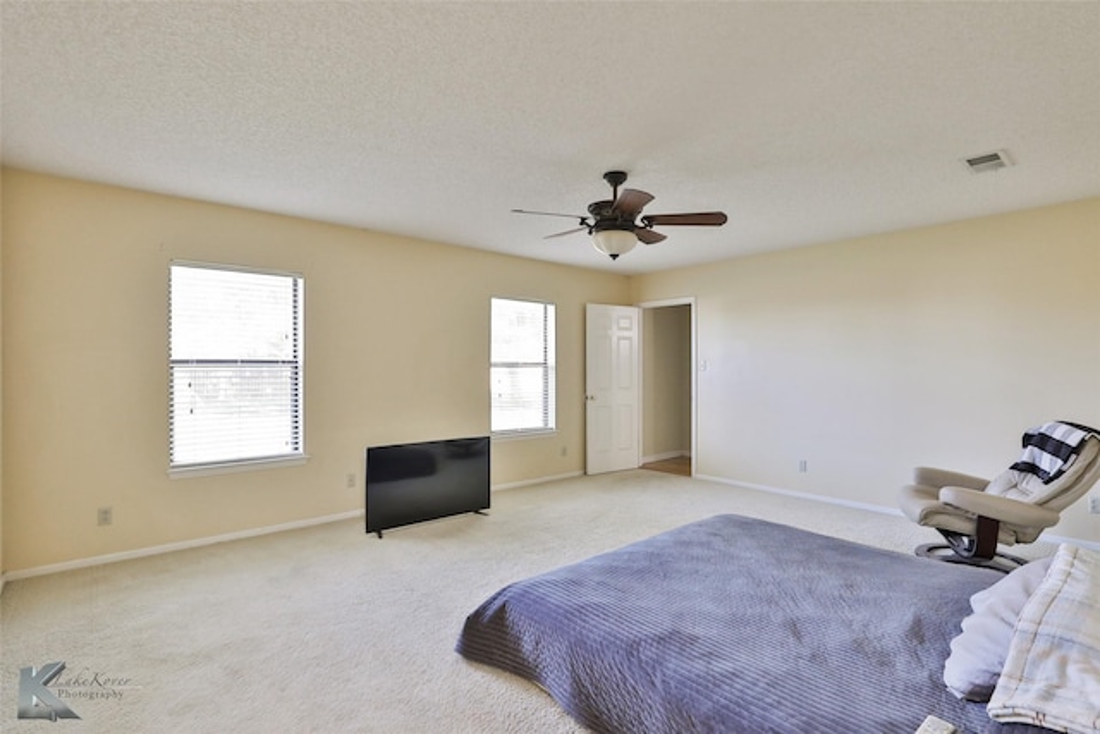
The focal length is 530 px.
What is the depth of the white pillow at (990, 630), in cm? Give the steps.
Opposite edges: (1026, 563), (963, 700)
Real span: about 40.5 cm
Span in the image = sqrt((1026 - 963)^2 + (700 - 563)^2) = 151 px
Depth = focal length * real span / span in the image = 530 * 40.5 / 151 = 142.2 cm
